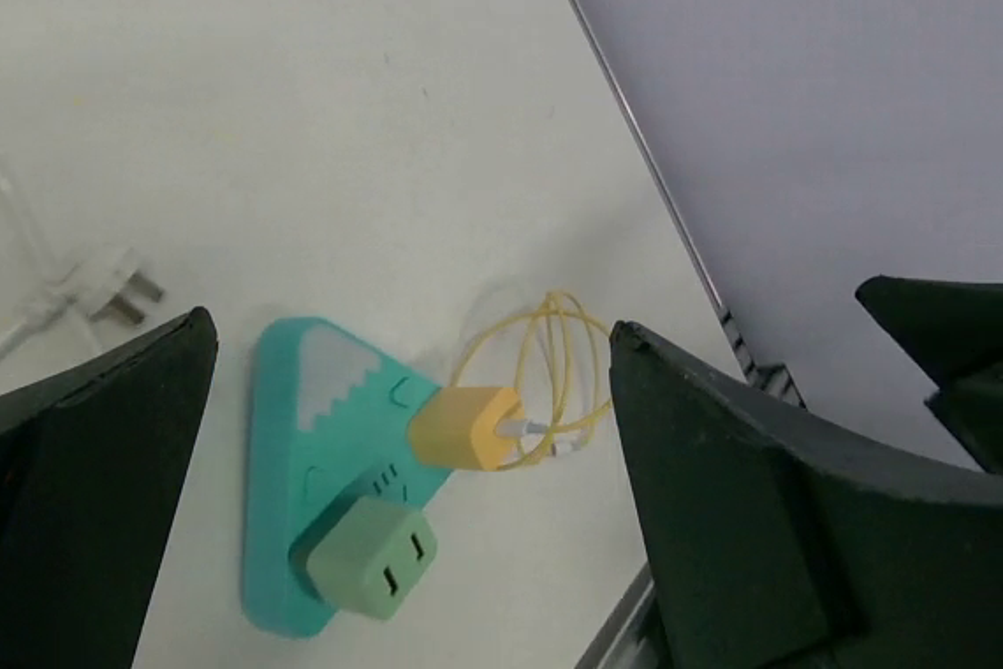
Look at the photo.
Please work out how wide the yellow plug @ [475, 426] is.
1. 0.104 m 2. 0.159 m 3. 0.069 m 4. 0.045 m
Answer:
4. 0.045 m
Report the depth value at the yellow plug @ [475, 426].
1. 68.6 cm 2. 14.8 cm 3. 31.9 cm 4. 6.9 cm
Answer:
3. 31.9 cm
